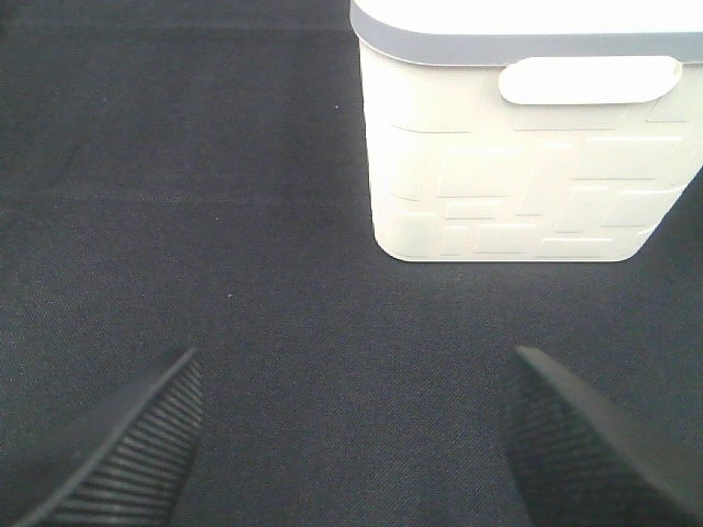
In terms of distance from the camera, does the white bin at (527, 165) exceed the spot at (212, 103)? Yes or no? No
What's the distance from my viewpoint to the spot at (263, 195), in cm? About 48.6 cm
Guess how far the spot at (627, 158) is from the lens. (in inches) About 13.3 in
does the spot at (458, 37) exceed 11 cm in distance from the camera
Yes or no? Yes
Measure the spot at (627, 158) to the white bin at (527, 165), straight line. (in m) About 0.059 m
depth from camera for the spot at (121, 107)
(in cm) About 55.5 cm
